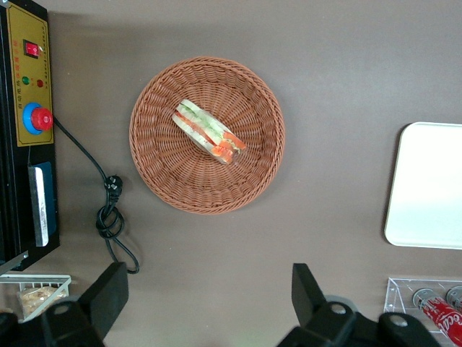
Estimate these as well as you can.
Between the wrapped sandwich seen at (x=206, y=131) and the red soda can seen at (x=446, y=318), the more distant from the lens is the red soda can.
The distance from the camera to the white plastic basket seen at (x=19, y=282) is 626 millimeters.
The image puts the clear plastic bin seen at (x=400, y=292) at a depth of 630 millimeters.
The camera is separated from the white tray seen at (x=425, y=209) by 592 millimeters.
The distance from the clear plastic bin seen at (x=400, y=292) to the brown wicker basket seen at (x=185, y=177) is 546 millimeters.
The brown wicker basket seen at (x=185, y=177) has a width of 292 millimeters.
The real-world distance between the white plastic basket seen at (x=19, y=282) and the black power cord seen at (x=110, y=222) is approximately 250 millimeters.
